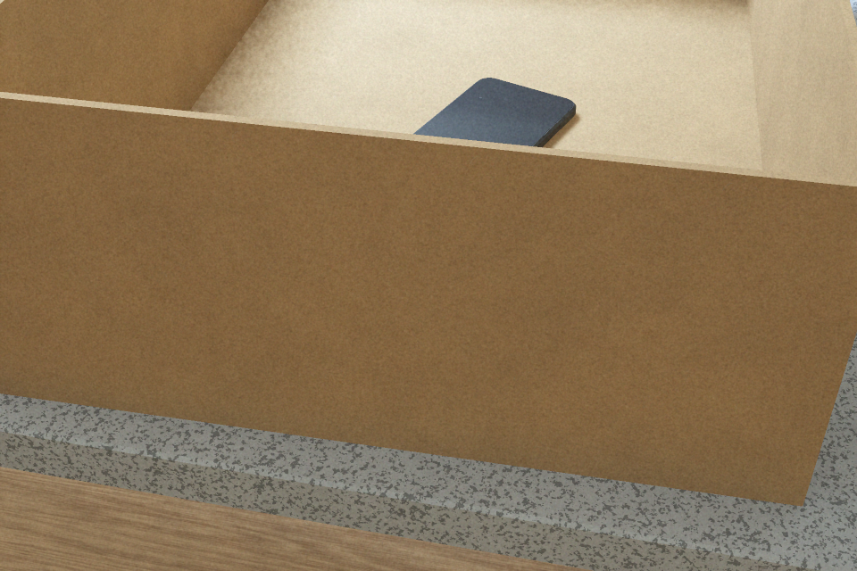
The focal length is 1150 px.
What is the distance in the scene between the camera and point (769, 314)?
46.3 cm

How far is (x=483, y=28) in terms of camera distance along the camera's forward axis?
91.5 cm

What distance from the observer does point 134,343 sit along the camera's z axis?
0.538 m

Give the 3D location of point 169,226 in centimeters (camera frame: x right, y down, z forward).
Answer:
(-11.1, -2.5, 49.2)

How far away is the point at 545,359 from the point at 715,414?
3.05 inches

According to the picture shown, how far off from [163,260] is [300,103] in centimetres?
33.2

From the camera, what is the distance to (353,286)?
0.494 metres

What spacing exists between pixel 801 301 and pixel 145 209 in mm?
273

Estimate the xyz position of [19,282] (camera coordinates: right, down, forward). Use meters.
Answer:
(-0.188, -0.001, 0.528)

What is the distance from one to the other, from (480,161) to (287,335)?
131mm

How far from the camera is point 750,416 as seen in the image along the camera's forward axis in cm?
49.7

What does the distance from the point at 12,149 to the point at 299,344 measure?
0.148m

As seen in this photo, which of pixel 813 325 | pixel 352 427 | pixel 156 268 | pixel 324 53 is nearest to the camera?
pixel 813 325

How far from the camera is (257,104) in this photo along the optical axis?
31.90 inches

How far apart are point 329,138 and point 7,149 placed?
0.464 ft

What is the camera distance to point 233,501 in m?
0.553

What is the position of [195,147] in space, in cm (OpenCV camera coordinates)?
(-9.4, -5.6, 46.5)

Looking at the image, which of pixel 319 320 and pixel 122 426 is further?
pixel 122 426

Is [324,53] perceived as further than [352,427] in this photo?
Yes

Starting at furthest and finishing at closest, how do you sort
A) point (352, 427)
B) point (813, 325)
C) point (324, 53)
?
point (324, 53) → point (352, 427) → point (813, 325)

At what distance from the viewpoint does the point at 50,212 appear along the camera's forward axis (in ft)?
1.639

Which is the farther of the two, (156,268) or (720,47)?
(720,47)

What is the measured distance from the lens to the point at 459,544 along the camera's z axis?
0.537m
